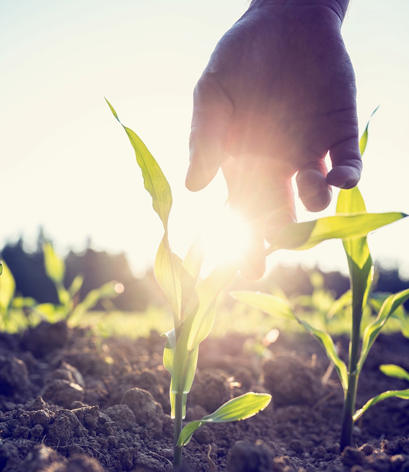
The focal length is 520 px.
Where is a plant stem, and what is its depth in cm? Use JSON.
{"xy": [351, 377], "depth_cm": 34.8}
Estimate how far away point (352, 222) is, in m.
0.253
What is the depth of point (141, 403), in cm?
35.0
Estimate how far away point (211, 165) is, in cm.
30.7
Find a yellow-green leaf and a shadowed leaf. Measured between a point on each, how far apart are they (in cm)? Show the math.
Yellow-green leaf: pixel (150, 174), depth ≈ 28.5 cm
Shadowed leaf: pixel (228, 413), depth ≈ 28.1 cm
Gap in the image plane ≈ 13.8 cm
Depth gap = 28.5 - 28.1 = 0.4 cm
Straight-line distance = √(gap in the image plane² + depth gap²) = √(13.8² + 0.4²) = 13.8 cm
